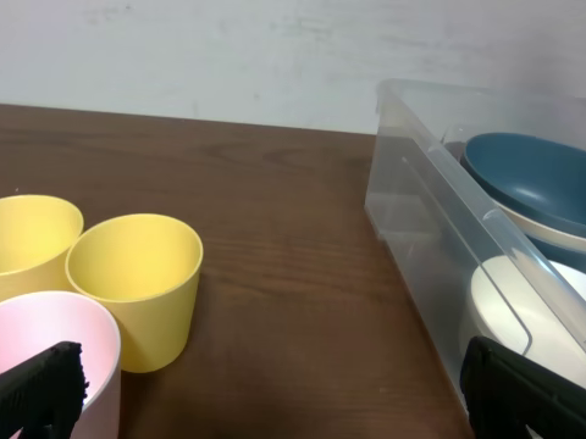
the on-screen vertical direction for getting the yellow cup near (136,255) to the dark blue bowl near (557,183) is up
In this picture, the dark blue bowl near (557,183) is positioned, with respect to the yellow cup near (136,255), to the right.
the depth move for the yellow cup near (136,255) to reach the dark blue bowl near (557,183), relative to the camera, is farther
